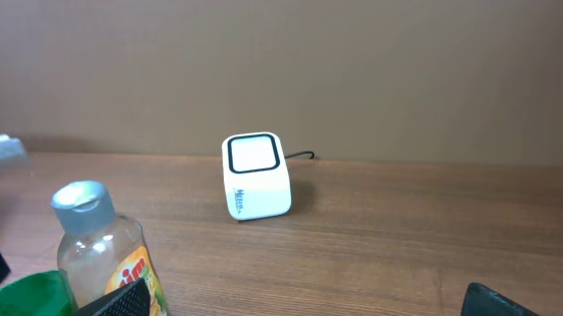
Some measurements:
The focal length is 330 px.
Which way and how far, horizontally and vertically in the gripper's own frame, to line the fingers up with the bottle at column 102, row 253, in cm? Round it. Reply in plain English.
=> The sideways and vertical offset from the gripper's axis to the bottle at column 102, row 253 is 14 cm to the left and 6 cm down.
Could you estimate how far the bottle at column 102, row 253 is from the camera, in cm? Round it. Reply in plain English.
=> The bottle at column 102, row 253 appears at a camera distance of 21 cm.
